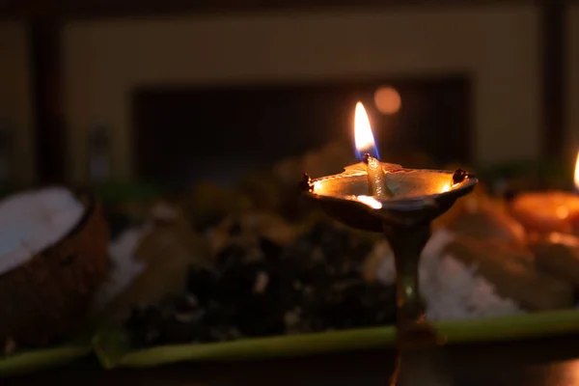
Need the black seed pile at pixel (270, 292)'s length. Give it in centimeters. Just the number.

14.7

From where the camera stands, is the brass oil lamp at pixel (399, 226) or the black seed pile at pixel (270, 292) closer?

brass oil lamp

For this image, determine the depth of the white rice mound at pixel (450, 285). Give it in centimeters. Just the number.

57.6

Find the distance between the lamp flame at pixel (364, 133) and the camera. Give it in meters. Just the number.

0.427

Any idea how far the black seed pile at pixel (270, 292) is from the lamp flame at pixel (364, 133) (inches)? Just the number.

6.0

